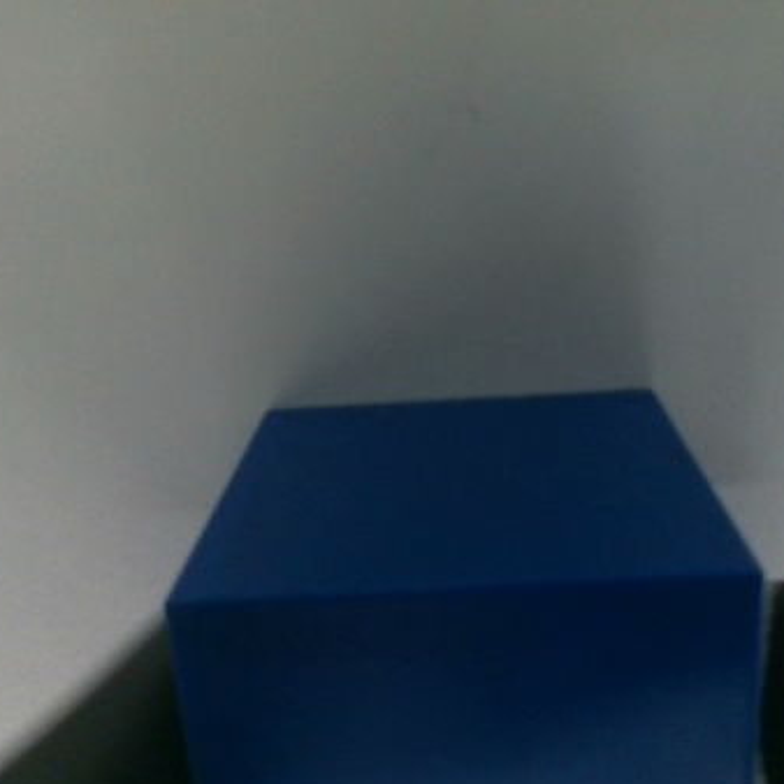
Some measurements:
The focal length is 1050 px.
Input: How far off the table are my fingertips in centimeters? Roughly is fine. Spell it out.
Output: three centimetres
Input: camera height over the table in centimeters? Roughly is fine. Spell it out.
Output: thirteen centimetres
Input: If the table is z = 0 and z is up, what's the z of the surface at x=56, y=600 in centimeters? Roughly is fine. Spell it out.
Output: zero centimetres
